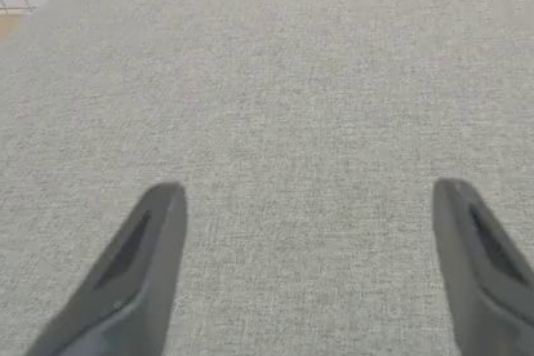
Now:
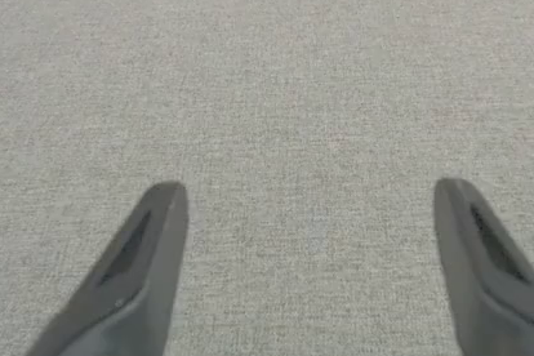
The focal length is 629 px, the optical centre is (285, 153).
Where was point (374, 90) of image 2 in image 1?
[498, 77]
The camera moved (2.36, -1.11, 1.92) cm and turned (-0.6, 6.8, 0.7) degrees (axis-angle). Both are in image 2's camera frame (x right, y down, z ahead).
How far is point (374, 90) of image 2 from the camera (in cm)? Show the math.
In image 1: (498, 77)
Lens distortion: small
Corrected for the turn = (498, 77) rotated by (0.6, -6.8, -0.7) degrees = (417, 71)
Shift in x = 417 - 374 = 43 px
Pixels from centre = 417 - 285 = 132 px
Depth = (focal length × move right - pixels from centre × move ahead) / shift = (629 × 2.36 - 132 × 1.92) / 43 = (1484.44 - 253.44) / 43 = 1231 / 43 = 28.6 cm
